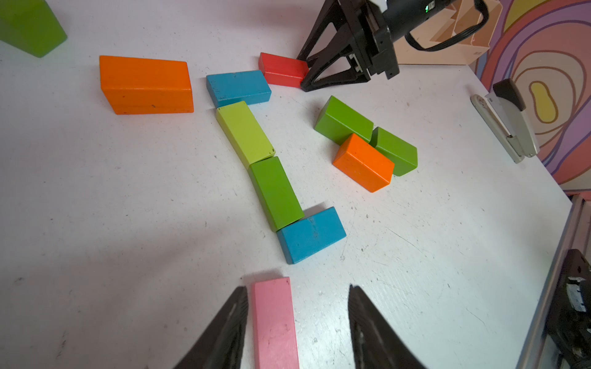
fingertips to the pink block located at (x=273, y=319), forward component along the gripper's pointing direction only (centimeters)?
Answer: Around 3 cm to go.
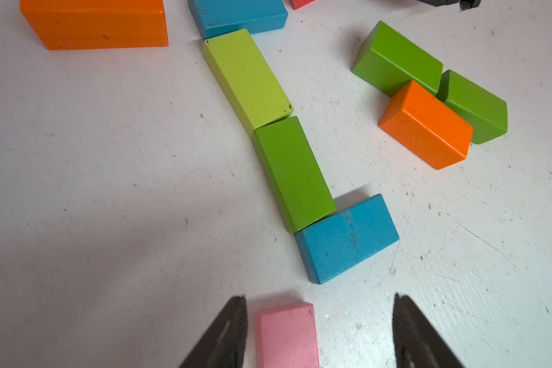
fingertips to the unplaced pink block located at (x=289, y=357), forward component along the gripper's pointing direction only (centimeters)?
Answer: Around 2 cm to go.
